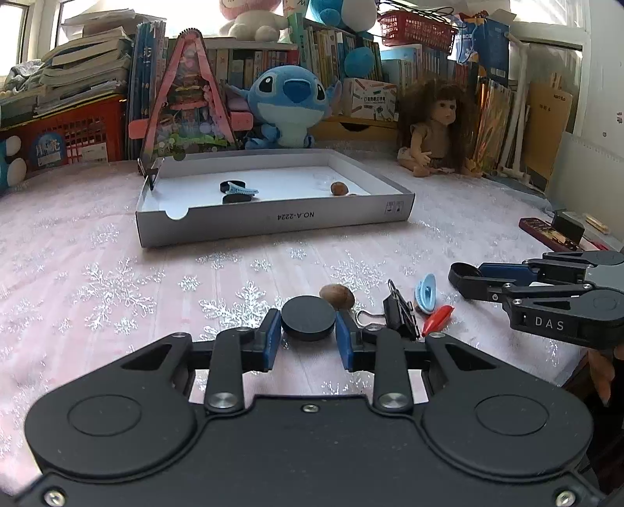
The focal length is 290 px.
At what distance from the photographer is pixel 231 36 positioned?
50.1 cm

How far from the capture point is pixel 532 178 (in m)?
0.693

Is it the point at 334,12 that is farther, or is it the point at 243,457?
the point at 334,12

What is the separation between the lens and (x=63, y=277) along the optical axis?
0.595ft

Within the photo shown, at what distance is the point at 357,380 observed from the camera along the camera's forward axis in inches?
5.77

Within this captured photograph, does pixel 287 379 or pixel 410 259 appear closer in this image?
pixel 287 379

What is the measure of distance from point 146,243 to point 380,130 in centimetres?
58.3

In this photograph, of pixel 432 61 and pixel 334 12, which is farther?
pixel 432 61

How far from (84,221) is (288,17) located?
0.602 meters

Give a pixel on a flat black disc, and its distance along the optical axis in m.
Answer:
(308, 318), 0.165 m

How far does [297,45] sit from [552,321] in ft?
2.085

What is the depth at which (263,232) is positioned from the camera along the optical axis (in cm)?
27.4

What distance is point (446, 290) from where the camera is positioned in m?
0.231

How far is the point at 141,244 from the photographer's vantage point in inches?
9.05

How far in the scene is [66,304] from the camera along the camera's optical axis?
0.158 metres

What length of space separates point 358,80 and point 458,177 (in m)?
0.313

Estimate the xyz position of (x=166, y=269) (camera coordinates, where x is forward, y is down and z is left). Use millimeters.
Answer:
(216, 19, 117)

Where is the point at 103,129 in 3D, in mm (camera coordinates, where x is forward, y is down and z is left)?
(433, -229, 406)
